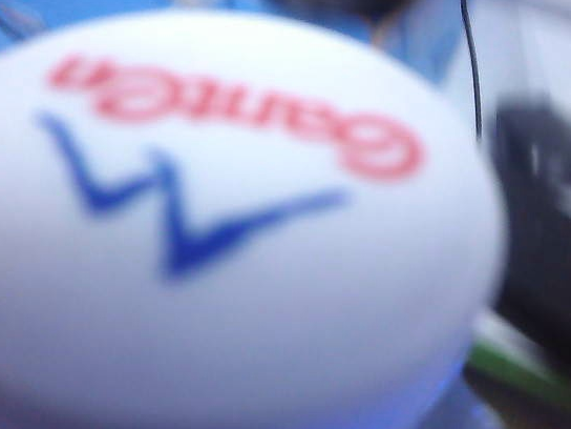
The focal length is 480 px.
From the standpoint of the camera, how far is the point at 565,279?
0.766ft

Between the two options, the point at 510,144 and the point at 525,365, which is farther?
the point at 510,144

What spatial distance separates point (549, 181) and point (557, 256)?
7.5 cm

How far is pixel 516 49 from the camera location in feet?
1.180

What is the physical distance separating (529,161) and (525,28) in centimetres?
10.7

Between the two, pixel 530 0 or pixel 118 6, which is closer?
pixel 118 6

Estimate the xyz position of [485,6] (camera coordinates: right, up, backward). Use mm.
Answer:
(145, 150, -354)

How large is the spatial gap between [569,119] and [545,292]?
6.83 inches

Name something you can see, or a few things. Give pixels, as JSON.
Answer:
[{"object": "white cap", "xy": [213, 219]}]

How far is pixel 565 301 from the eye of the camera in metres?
0.225

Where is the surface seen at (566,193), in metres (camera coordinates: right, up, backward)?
(0.172, 0.012, -0.297)

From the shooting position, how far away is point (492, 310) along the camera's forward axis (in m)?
0.241

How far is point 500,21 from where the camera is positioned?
1.165ft

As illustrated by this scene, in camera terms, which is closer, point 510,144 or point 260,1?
point 260,1

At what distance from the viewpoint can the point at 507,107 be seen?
0.358 meters

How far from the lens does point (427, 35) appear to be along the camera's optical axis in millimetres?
256

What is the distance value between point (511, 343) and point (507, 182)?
93mm

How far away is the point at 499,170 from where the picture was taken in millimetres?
285
